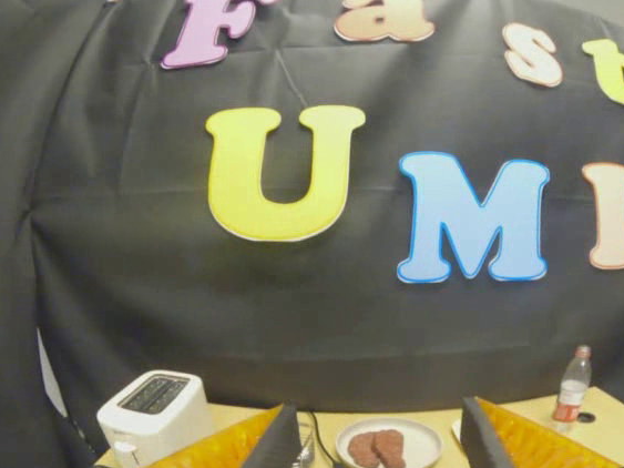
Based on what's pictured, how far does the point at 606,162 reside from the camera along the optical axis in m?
0.69

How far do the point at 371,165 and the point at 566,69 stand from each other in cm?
68.3

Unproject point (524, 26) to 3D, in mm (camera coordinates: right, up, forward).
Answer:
(580, 720, 727)

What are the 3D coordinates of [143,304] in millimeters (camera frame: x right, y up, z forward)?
(-419, -184, 783)

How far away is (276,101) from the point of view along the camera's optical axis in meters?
0.77

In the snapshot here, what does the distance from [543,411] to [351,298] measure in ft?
1.93

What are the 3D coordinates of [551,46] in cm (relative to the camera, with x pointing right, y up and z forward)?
(65.7, 65.1, 71.6)

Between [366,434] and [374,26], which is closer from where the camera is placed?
[366,434]

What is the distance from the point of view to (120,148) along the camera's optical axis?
78.3 centimetres

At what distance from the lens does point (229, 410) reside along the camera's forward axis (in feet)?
2.48

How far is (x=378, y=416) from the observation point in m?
0.74

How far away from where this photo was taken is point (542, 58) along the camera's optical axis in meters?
0.72

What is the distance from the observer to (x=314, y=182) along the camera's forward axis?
748 mm

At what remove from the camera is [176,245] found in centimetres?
77.2

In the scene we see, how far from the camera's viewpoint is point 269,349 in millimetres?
769

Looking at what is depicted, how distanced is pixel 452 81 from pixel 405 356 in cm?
75.5

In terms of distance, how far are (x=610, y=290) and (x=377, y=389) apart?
2.282 feet

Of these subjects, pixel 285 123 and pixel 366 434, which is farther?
pixel 285 123

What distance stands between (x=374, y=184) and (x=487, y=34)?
597 millimetres

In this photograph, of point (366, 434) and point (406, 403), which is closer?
point (366, 434)

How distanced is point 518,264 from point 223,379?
777 millimetres
